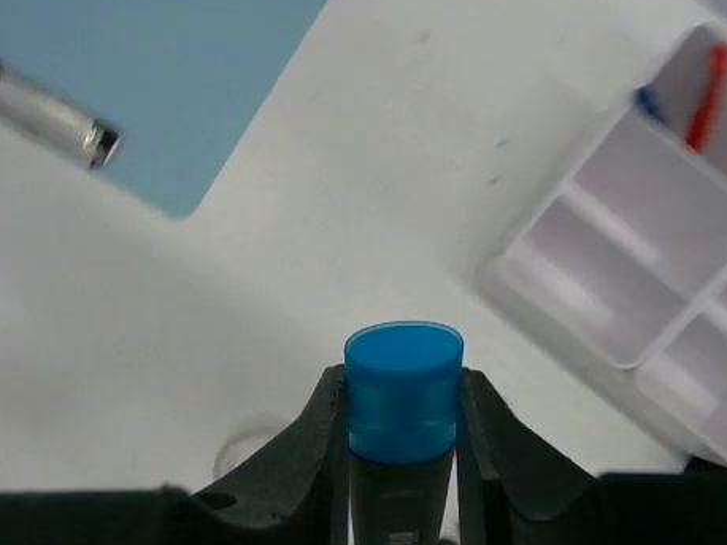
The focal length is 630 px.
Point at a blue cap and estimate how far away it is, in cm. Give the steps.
Pixel: (402, 366)
Edge pixels: (403, 323), (403, 463)
Size in the image = 463 - 323 = 140 px
Real size ≈ 3.0 cm
Distance = focal length * real size / size in the image = 630 * 3.0 / 140 = 13.5 cm
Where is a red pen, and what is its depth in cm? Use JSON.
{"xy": [702, 123], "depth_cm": 32.6}
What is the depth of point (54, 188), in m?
0.378
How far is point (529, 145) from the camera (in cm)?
41.9
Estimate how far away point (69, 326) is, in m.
0.372
